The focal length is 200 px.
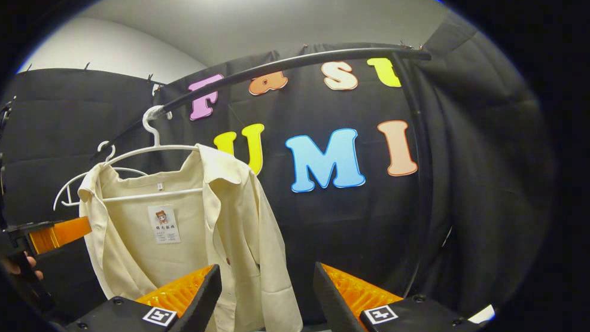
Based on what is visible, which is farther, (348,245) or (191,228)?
(348,245)

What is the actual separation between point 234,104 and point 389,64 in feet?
3.046

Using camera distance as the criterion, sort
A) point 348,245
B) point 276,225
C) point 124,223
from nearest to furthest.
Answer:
point 124,223 → point 276,225 → point 348,245

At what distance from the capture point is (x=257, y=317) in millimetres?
372

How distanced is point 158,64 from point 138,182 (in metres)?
2.406

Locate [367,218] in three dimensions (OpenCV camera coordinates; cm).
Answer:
(33.1, 25.6, 78.5)

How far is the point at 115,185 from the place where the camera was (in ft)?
0.782

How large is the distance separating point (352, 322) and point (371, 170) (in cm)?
82.0

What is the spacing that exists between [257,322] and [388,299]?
1.821ft

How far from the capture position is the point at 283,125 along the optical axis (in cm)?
89.2

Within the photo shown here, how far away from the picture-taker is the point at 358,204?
798mm

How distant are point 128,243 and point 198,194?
0.688 ft

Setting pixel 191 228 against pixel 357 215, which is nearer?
pixel 191 228

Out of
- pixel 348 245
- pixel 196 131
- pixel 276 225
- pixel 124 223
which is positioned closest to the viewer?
pixel 124 223

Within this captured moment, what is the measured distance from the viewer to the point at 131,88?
3.073 feet

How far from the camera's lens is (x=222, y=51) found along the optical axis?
227.1cm

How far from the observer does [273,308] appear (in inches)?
12.87

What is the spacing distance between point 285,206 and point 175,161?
72.4cm

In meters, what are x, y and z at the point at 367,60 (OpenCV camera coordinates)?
(0.436, -0.691, 0.875)

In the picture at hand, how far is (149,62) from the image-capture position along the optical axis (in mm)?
1444

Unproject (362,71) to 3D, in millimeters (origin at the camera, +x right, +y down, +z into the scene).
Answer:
(383, -584, 871)

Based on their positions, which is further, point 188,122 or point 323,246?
point 188,122

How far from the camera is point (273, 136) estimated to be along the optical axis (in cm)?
89.4
